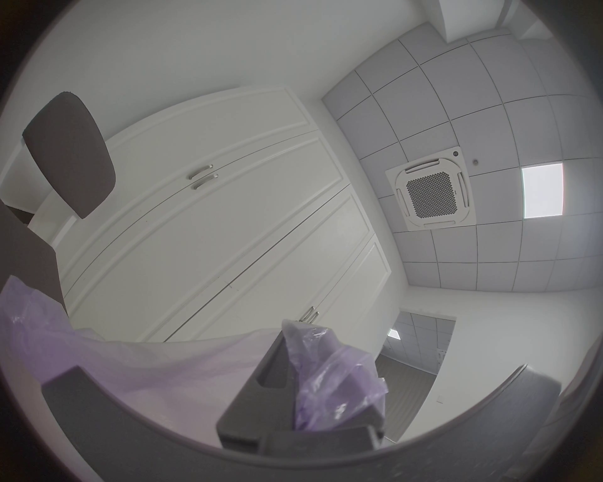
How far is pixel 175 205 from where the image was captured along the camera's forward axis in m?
0.49

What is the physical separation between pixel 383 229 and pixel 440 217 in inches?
31.83

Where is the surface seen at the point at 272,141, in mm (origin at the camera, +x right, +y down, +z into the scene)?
(-141, -489, 713)

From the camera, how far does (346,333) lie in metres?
0.93

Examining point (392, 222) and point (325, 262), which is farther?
point (392, 222)

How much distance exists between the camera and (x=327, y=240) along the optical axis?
34.12 inches

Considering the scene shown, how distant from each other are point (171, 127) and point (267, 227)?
0.61 meters

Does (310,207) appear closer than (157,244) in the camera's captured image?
No

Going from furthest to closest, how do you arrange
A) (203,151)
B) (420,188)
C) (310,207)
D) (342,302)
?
(420,188), (342,302), (310,207), (203,151)

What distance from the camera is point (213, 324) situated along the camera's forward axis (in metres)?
0.55

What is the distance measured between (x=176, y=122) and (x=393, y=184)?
214.5 centimetres

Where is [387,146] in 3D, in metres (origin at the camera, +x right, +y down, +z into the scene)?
(1.005, -1.111, 1.591)

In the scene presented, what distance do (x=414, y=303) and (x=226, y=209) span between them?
119.54 inches

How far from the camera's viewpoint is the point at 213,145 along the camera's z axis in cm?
56.6

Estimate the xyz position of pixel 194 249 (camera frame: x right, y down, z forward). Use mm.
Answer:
(-390, 26, 530)

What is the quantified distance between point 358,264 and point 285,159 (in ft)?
2.45

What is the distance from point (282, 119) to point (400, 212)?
1956mm

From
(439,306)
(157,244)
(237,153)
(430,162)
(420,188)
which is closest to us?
(157,244)

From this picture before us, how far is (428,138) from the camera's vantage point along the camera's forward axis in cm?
118.5

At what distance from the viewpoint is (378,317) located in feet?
6.79

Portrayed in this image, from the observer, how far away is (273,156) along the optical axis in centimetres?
71.5

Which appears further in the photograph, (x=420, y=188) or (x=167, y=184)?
(x=420, y=188)

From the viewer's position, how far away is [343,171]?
0.96 metres
